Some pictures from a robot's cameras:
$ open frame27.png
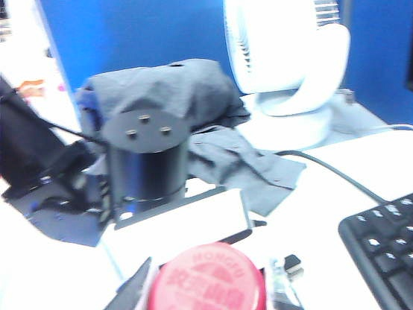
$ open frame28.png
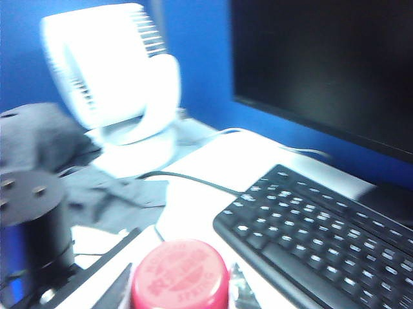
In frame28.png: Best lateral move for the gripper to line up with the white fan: left.
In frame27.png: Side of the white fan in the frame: right.
